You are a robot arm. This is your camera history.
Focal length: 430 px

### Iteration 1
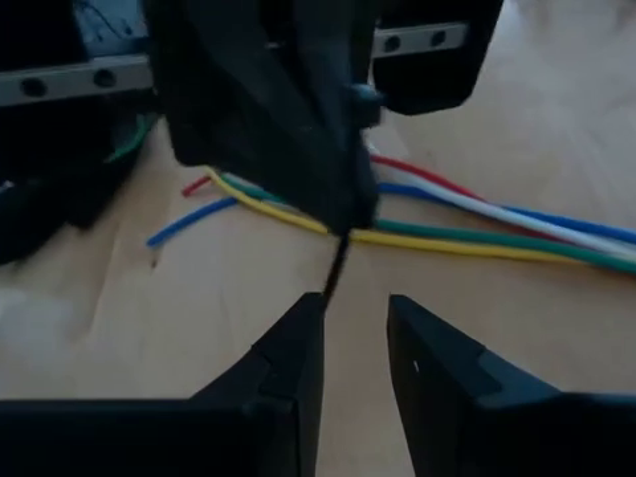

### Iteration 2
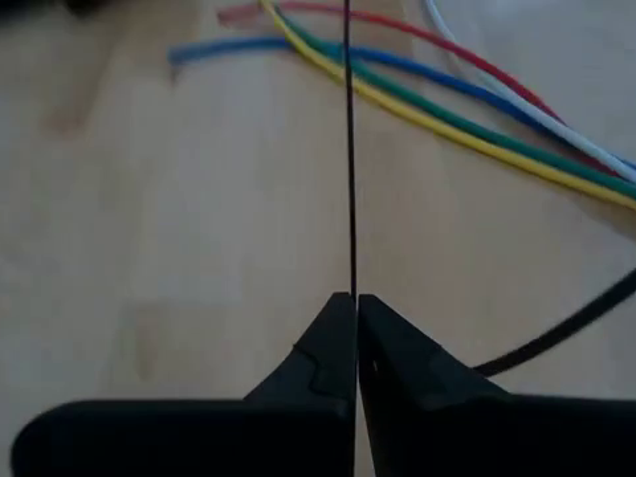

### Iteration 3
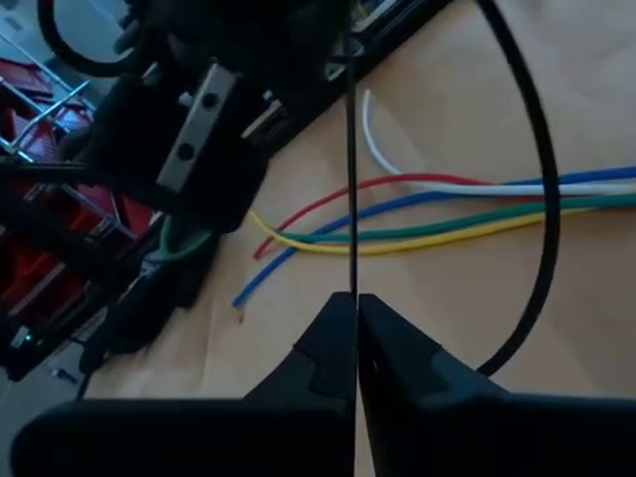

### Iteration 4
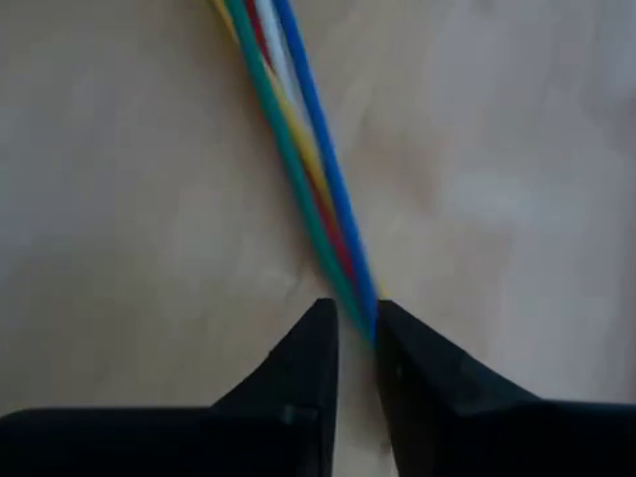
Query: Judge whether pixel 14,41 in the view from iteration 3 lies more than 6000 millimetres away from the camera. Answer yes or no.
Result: No.
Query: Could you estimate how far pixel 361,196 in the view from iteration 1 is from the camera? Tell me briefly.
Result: It's about 119 millimetres away.
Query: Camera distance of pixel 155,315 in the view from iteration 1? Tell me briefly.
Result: 247 millimetres.
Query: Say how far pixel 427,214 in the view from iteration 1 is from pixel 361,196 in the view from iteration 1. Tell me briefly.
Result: ~118 millimetres
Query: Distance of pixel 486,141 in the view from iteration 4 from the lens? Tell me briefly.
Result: 187 millimetres.
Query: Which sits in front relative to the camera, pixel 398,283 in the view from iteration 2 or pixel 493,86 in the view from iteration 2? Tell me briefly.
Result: Pixel 398,283 in the view from iteration 2 is closer.
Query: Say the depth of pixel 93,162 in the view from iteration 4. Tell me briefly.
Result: I'd say 114 millimetres.
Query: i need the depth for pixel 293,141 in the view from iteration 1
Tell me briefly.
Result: Estimated at 126 millimetres.
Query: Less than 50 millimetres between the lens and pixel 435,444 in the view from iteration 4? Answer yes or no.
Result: No.
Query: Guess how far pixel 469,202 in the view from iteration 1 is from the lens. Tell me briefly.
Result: About 214 millimetres from the camera.
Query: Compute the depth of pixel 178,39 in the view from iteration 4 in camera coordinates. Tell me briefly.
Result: Approximately 126 millimetres.
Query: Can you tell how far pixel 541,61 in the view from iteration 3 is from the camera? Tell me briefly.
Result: About 276 millimetres from the camera.
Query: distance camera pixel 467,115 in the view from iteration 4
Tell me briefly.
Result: 182 millimetres or so.
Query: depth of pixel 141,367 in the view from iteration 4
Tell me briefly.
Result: Around 116 millimetres.
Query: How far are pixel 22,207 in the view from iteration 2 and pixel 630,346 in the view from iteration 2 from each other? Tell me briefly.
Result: Straight line: 247 millimetres.
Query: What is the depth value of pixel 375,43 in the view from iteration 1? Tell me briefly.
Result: Depth: 159 millimetres.
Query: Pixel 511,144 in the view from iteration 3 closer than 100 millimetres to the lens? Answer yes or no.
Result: No.
